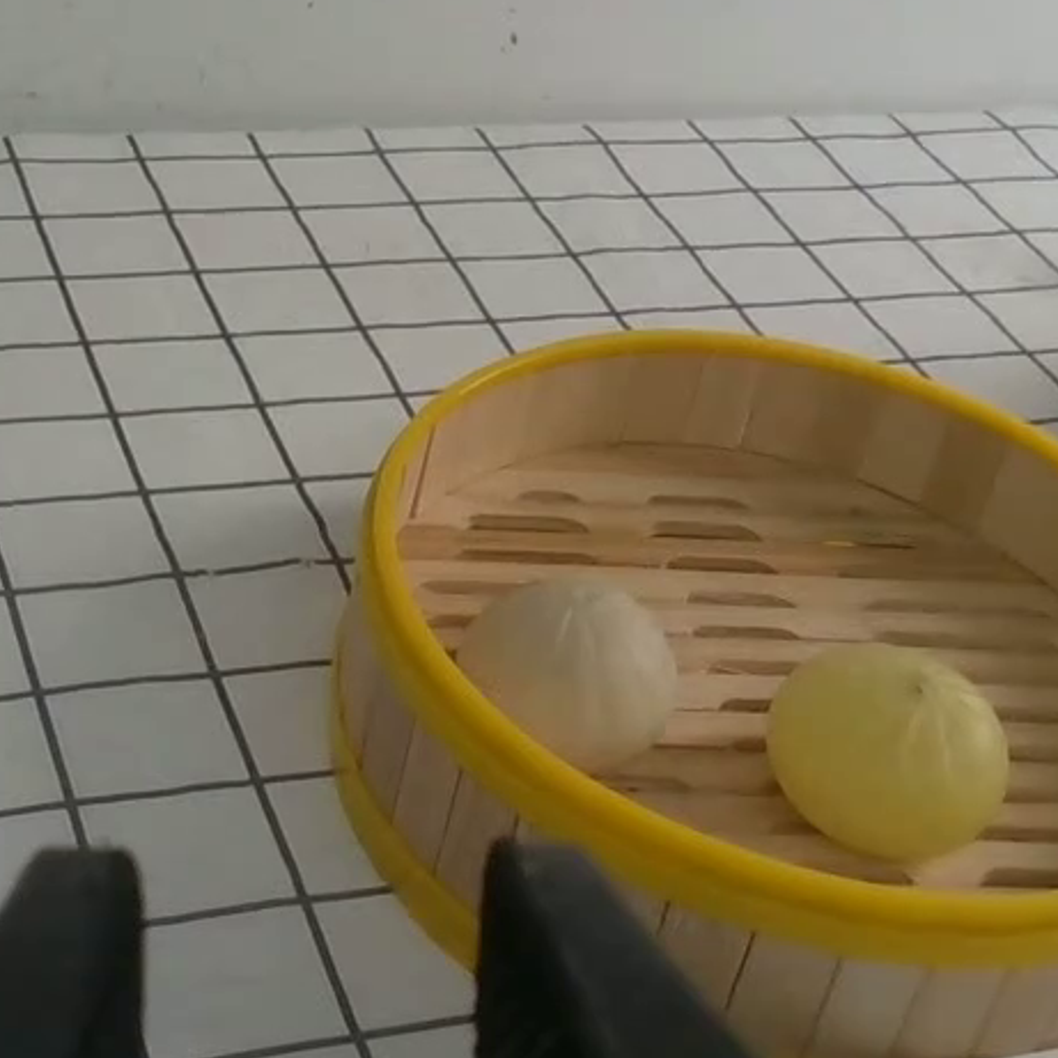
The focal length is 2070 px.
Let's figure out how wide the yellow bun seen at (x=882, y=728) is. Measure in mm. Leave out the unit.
53
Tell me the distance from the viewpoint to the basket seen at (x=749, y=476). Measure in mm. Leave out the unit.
598
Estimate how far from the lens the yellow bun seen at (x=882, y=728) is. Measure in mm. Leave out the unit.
472
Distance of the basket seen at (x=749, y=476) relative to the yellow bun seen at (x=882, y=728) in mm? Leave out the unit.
138
